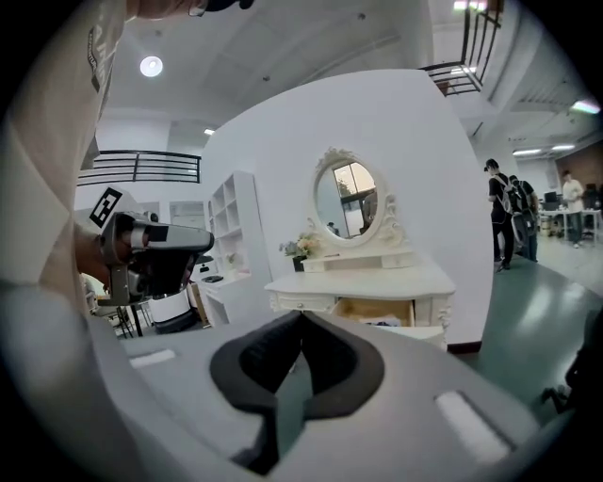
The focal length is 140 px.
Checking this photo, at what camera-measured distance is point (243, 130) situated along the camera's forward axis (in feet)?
5.561

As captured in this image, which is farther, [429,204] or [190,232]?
[429,204]

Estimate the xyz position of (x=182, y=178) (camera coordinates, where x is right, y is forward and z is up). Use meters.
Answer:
(-3.053, 2.846, 1.579)

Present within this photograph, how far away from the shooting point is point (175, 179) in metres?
2.728

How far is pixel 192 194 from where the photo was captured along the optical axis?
9.469 ft

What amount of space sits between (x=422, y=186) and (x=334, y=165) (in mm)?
640

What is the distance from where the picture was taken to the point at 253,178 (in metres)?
1.640

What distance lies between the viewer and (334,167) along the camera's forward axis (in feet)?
3.328

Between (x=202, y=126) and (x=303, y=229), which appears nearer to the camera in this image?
(x=303, y=229)

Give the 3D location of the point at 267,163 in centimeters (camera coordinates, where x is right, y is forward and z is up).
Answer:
(-38.1, 144.3, 85.0)

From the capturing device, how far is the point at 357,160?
86.6cm

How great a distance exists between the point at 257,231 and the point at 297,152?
94.8 centimetres

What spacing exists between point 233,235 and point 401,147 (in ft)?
6.447

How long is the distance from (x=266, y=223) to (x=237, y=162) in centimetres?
112.1

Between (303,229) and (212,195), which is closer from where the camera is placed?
(303,229)

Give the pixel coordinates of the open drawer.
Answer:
[379,314]

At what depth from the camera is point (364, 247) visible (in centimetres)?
93.1

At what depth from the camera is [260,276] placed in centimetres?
154.3
